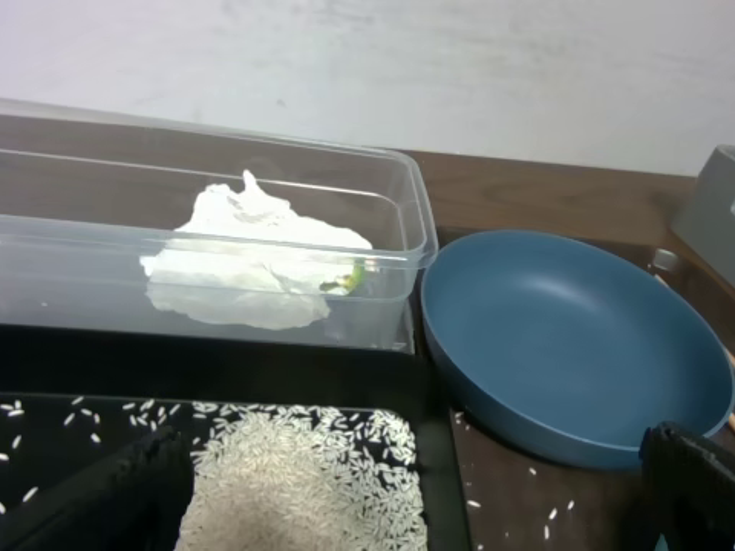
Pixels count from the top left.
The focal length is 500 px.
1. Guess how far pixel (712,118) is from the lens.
25.1 in
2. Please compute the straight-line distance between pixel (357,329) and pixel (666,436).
8.0 in
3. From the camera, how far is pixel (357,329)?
10.9 in
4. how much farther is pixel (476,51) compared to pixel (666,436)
18.6 in
